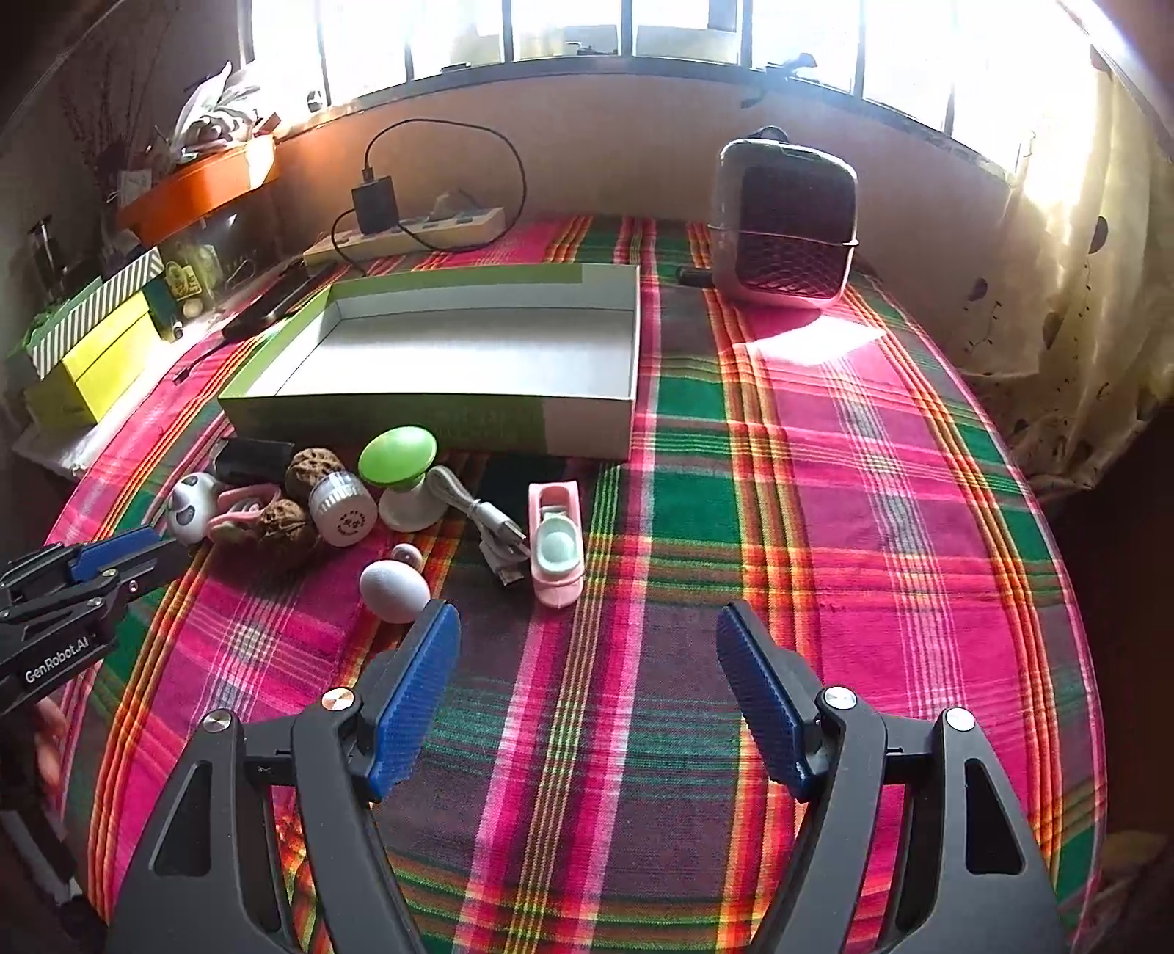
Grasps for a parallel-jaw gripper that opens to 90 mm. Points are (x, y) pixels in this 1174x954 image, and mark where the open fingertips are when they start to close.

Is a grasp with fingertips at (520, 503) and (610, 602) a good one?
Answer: Yes

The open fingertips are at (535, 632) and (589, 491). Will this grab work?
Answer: Yes

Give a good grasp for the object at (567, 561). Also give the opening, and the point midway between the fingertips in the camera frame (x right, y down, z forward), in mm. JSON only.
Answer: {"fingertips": [[511, 480], [619, 646]], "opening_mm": 86, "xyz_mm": [-10, 23, 167]}

